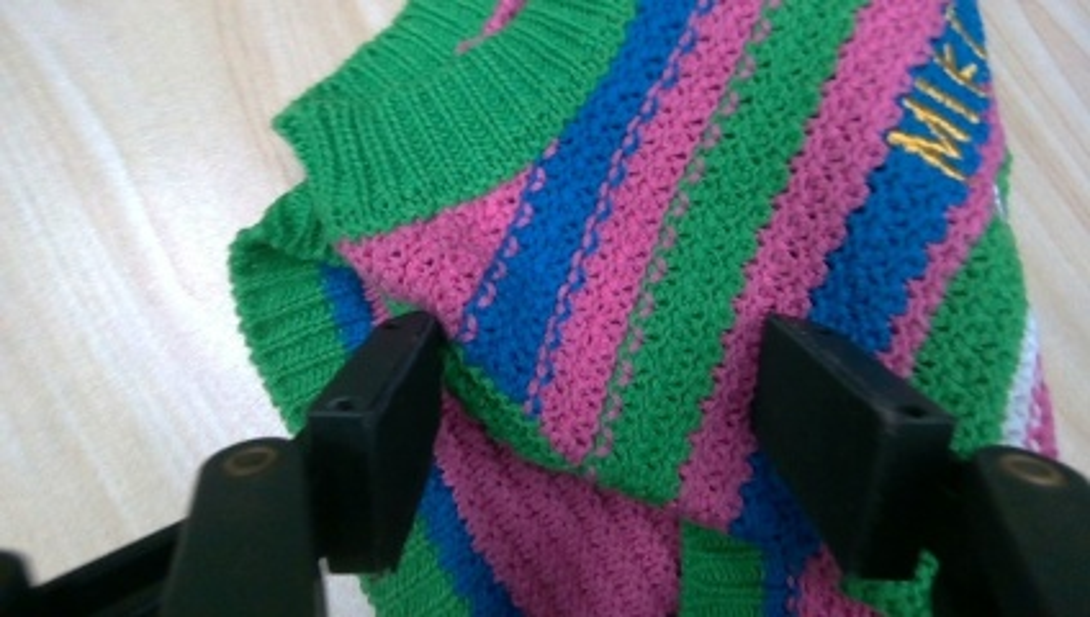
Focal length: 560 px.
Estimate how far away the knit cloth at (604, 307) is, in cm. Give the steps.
Real size ≈ 13.0 cm
Edge pixels: (240, 307), (1027, 307)
Size in pixels = 1027 − 240 = 787 px
Distance = focal length × real size ÷ size in pixels = 560 × 13.0 ÷ 787 = 9.3 cm
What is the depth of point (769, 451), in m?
0.085
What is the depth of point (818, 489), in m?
0.073
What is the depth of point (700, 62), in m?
0.094
